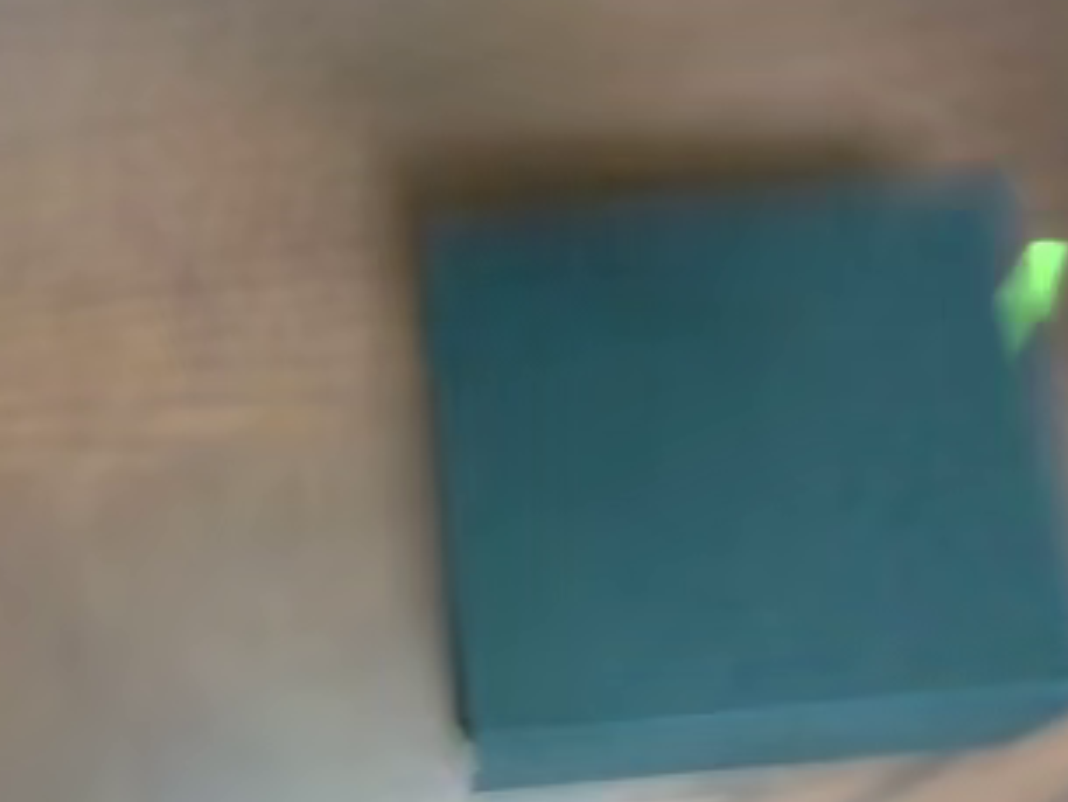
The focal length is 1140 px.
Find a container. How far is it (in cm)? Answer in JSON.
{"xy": [747, 474], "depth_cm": 38.5}
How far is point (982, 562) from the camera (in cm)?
38.1
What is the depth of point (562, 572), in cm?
38.3
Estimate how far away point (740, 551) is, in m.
0.38
